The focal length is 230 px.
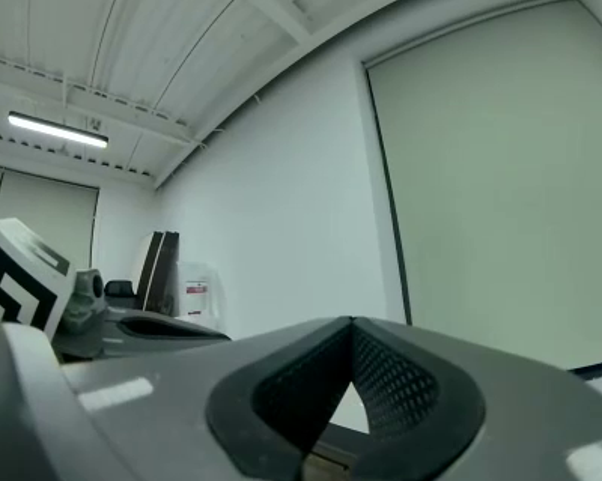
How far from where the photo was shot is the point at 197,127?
2251 millimetres

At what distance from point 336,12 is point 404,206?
1289 millimetres

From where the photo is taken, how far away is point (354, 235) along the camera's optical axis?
1.07 meters

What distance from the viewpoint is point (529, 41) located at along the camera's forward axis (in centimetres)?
49.1

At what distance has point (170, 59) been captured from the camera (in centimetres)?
144.5

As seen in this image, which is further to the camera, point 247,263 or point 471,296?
point 247,263

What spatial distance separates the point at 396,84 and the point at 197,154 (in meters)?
2.28

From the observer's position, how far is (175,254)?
2.68m

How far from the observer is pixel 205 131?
2192 millimetres

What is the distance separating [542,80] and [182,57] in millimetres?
2425

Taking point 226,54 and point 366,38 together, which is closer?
point 366,38

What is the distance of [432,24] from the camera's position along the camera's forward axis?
80.7cm

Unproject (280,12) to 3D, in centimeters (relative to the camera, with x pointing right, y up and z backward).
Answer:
(-20.3, 132.6, -96.9)

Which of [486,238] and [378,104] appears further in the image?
[378,104]

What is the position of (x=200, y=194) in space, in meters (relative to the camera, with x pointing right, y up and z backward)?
(-1.058, 0.455, -2.320)

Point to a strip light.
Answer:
[54, 128]

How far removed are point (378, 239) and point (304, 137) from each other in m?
0.81

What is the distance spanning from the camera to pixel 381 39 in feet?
3.27
